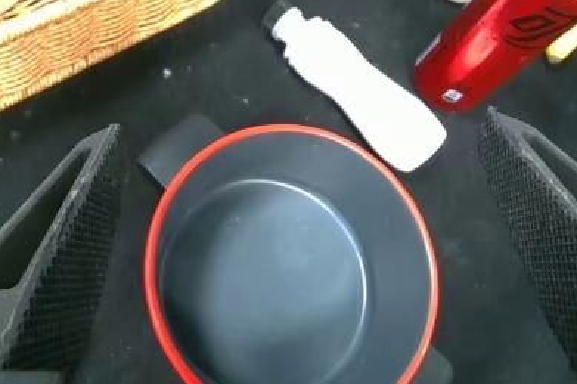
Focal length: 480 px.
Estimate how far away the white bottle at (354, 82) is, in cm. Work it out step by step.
Physical size ~ 14.9 cm
Endpoints: (276, 4), (428, 156)
Size in the image = sqrt((428 - 276)**2 + (156 - 4)**2) = 215 px
Depth = focal length * physical size / size in the image = 480 * 14.9 / 215 = 33.3 cm
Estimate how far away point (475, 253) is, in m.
0.331
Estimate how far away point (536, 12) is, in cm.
26.9
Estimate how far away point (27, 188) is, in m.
0.275
